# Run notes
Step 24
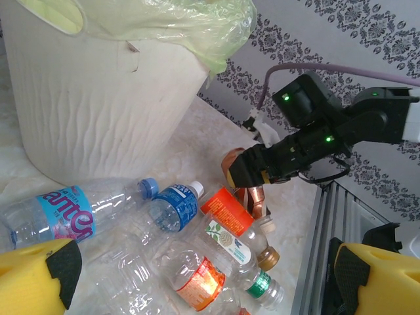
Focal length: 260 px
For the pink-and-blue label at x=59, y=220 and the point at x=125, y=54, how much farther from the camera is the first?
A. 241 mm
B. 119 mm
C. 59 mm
C. 59 mm
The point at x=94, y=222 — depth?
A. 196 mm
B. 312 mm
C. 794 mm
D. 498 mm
B. 312 mm
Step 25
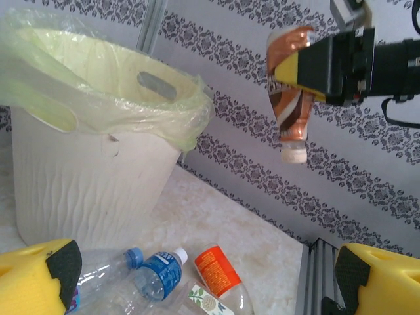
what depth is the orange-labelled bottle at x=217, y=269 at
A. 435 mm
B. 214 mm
A. 435 mm
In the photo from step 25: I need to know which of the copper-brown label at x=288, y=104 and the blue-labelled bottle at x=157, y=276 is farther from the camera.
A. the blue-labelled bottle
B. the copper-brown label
A. the blue-labelled bottle
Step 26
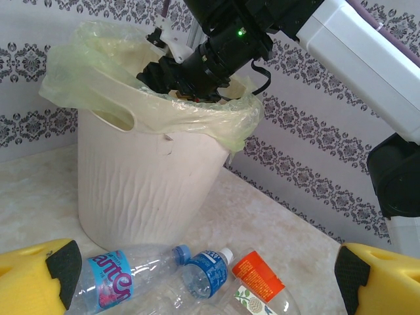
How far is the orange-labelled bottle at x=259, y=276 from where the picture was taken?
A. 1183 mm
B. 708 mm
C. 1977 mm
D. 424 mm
D. 424 mm
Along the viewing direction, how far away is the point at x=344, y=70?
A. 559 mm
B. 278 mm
B. 278 mm
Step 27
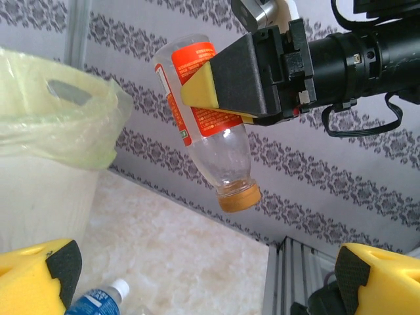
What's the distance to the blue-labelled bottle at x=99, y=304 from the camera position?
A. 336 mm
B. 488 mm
A. 336 mm
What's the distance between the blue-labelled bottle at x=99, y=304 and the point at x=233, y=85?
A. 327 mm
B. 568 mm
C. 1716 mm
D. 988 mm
A. 327 mm
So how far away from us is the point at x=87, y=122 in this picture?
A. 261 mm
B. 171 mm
A. 261 mm
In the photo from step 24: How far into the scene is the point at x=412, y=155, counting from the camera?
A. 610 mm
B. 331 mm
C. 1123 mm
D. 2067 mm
A. 610 mm
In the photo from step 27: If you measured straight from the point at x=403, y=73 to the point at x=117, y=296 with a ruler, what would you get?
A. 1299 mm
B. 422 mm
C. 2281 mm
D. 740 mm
B. 422 mm
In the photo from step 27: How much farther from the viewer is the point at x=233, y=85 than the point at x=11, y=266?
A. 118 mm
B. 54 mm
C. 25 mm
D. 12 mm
A. 118 mm
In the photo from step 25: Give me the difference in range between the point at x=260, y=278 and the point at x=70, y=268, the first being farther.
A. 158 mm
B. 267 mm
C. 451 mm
C. 451 mm
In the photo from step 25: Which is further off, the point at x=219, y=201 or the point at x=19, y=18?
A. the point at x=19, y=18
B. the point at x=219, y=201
B. the point at x=219, y=201
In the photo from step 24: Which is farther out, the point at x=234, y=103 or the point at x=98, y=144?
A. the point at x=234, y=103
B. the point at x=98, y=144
A. the point at x=234, y=103
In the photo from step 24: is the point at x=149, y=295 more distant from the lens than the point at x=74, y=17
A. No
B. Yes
B. Yes
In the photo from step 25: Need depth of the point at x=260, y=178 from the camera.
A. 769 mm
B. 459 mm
A. 769 mm
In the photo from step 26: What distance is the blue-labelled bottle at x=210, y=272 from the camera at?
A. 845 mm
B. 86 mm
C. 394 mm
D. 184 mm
C. 394 mm
